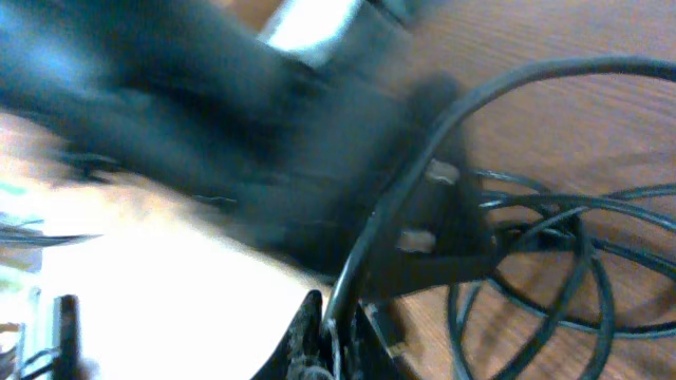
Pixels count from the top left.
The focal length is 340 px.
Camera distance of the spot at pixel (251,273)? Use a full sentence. Looking through the camera, the spot at pixel (251,273) is about 11.9 in away.
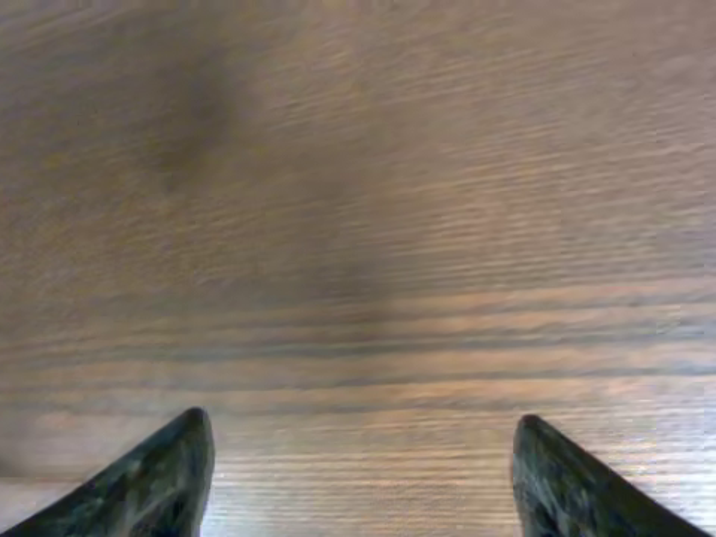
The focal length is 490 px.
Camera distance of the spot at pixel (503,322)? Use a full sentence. Looking through the camera, the spot at pixel (503,322) is about 6.0 in away.
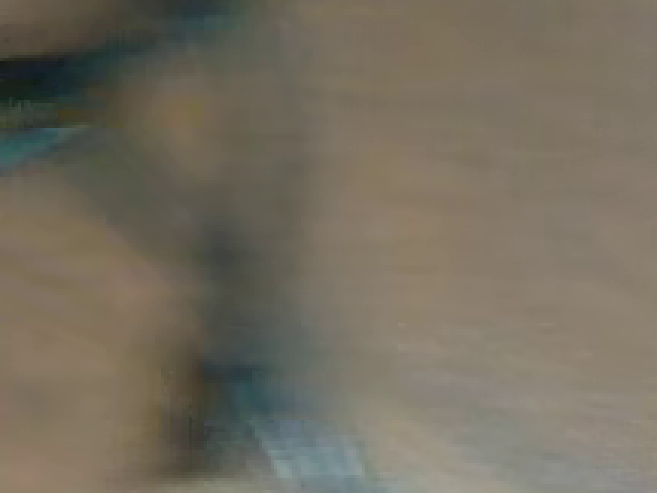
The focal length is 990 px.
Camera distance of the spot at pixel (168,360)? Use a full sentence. Looking through the camera, the spot at pixel (168,360) is about 7.3 in away.
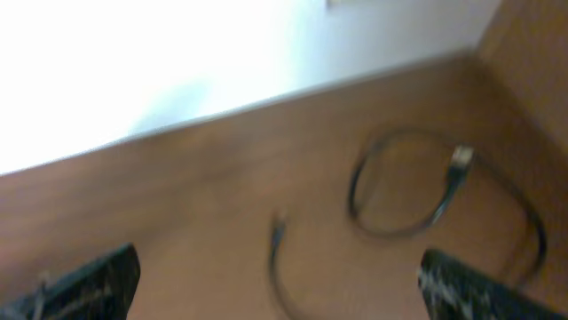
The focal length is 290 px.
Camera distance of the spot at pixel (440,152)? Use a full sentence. Looking through the camera, the spot at pixel (440,152) is about 14.9 in away.
